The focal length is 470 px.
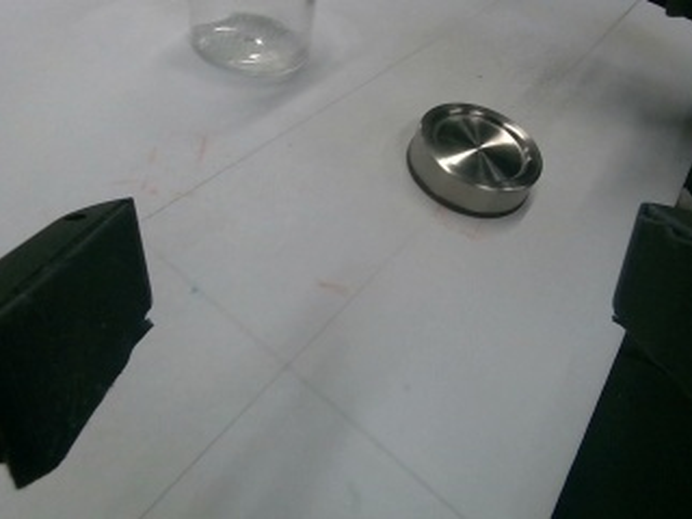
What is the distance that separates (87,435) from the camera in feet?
0.50

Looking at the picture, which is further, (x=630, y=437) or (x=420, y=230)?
(x=420, y=230)

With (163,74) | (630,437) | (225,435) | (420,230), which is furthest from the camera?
(163,74)

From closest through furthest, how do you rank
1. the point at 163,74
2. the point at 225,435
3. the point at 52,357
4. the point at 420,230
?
the point at 52,357 → the point at 225,435 → the point at 420,230 → the point at 163,74

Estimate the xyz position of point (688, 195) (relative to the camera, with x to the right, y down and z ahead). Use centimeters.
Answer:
(22.5, -4.2, 30.2)

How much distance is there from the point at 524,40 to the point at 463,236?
24.0cm

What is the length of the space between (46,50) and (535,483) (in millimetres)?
323

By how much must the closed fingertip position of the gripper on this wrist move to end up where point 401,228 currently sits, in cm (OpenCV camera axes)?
(2.1, -1.1, 12.7)

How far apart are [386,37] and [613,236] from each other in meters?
0.21

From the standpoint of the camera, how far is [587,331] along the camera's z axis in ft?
0.72

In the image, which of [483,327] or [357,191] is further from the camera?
[357,191]

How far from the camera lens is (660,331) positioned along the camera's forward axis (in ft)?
0.25

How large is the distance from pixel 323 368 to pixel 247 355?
0.03m

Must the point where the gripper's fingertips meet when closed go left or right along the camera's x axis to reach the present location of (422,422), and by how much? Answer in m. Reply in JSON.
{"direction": "right", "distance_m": 0.023}

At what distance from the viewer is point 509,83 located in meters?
0.34

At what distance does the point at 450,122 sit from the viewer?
0.26m

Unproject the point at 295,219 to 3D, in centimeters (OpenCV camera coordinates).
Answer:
(-2.4, -1.9, 22.5)

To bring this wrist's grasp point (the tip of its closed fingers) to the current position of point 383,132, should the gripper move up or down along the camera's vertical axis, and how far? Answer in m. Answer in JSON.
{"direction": "up", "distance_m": 0.070}

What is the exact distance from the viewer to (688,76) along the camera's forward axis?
1.340 feet

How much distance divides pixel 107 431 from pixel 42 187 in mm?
117

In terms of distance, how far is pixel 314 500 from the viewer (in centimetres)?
15.5

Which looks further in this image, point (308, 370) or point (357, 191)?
point (357, 191)

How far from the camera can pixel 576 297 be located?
0.756 ft

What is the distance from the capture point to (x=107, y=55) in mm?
270

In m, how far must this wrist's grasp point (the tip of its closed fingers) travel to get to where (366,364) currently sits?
0.09

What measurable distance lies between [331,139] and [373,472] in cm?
17.5

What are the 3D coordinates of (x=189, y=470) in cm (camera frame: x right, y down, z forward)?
(-5.1, 6.9, 15.3)
